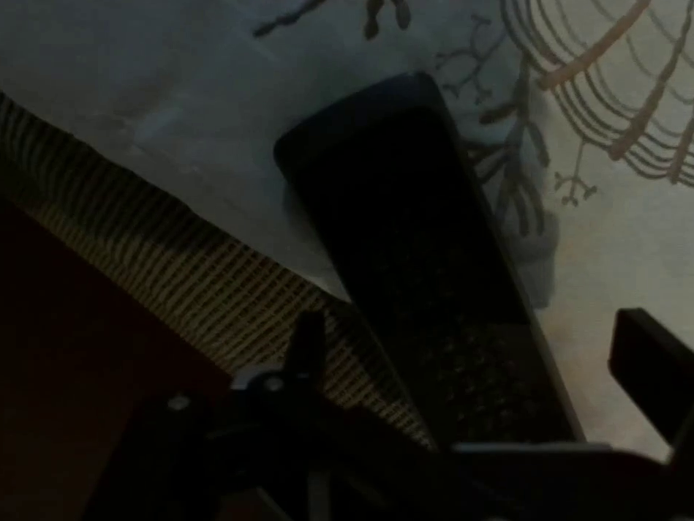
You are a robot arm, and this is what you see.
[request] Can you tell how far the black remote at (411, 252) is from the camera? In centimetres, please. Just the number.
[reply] 16.7
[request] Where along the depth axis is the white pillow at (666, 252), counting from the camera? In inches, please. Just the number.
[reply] 7.7
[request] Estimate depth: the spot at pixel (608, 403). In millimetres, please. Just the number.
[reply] 196
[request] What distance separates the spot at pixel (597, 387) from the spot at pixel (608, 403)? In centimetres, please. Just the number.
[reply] 0.8
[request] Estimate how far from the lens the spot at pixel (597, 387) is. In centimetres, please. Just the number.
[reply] 19.5
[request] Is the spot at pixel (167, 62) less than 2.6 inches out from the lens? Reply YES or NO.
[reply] NO
